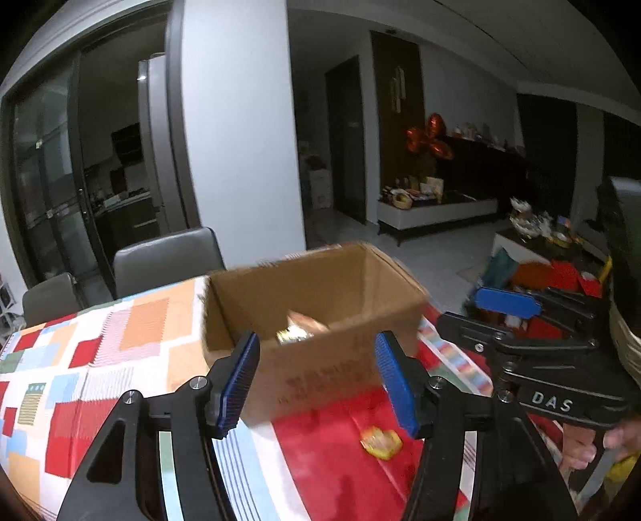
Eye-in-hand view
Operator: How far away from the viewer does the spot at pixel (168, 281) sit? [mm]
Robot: around 630 millimetres
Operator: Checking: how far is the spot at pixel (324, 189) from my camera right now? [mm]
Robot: around 3518 millimetres
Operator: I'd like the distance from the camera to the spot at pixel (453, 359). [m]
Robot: around 0.329 metres
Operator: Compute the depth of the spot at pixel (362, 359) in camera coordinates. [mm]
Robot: around 250 millimetres
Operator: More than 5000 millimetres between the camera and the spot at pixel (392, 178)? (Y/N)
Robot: N
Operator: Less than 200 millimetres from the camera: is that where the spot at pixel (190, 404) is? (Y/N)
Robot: Y
